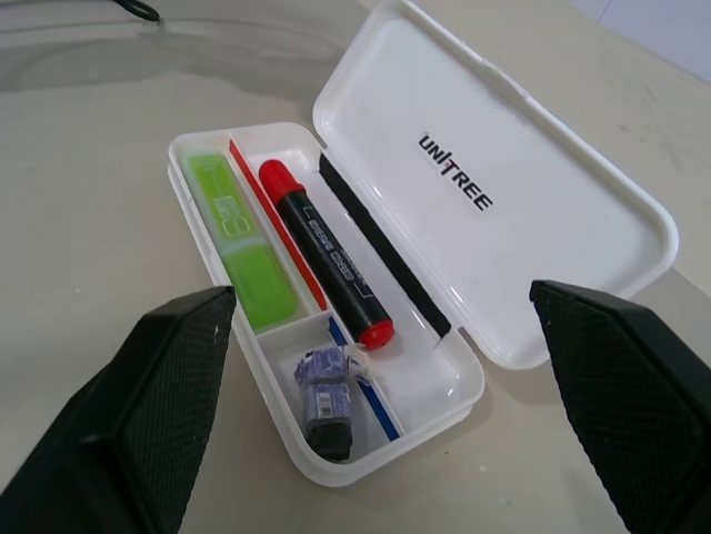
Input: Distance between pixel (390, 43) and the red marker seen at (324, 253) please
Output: Approximately 129 mm.
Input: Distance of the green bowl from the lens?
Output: There isn't a green bowl in this view.
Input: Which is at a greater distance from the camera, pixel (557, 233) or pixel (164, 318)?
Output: Probably pixel (557, 233).
